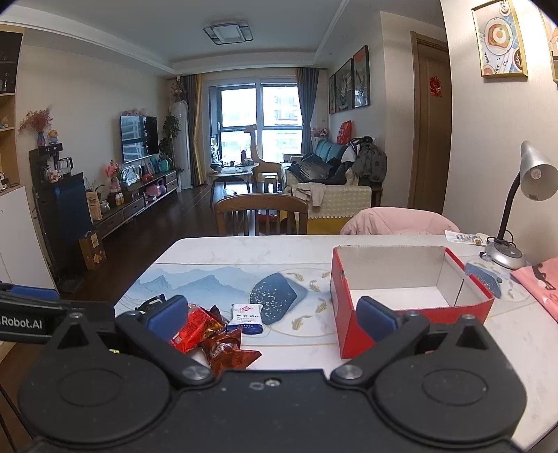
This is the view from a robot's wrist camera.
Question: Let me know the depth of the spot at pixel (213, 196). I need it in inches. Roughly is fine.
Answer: 165 inches

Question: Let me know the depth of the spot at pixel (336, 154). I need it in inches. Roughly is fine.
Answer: 126 inches

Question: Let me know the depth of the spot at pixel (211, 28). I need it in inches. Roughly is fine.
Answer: 96 inches

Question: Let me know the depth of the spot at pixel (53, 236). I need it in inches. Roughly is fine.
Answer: 65 inches

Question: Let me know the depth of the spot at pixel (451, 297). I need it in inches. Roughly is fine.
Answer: 18 inches

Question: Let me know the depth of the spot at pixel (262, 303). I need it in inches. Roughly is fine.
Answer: 21 inches

